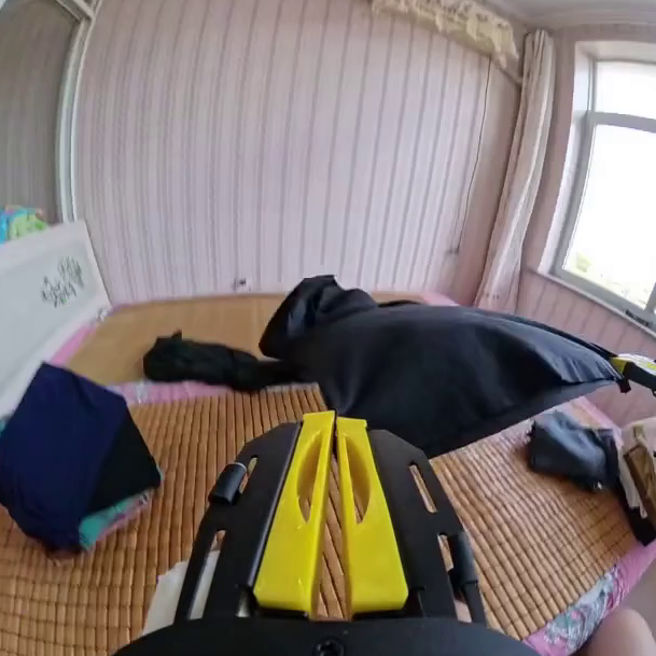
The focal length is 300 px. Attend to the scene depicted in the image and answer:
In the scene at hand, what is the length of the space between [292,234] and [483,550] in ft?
5.999

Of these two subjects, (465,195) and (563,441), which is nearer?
(563,441)

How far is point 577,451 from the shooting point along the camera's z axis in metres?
0.649

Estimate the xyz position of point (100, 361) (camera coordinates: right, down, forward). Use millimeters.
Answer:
(-947, 78, 1070)

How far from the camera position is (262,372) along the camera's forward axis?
999 mm

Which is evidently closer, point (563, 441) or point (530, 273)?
point (563, 441)

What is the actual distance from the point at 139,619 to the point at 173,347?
0.923 meters

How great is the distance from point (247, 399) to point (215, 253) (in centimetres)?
118.8

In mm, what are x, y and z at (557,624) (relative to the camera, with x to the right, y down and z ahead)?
(455, 528, 277)

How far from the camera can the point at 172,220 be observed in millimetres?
1630

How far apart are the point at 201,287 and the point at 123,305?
20.57 inches

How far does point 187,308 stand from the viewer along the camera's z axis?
161.6cm

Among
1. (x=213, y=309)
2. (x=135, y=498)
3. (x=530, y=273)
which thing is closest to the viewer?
(x=135, y=498)

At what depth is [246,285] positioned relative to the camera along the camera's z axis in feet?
6.251

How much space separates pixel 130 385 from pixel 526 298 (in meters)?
2.481

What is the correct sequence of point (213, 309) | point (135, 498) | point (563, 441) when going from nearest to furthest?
point (135, 498) < point (563, 441) < point (213, 309)

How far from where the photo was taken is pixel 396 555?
56 mm

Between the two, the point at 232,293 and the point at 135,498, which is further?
the point at 232,293

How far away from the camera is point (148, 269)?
5.532ft

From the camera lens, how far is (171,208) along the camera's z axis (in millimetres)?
1603

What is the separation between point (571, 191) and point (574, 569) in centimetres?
246.0

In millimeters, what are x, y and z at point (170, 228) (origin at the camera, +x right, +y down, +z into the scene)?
(-899, -619, 1642)

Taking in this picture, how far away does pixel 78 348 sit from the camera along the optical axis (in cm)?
117.8
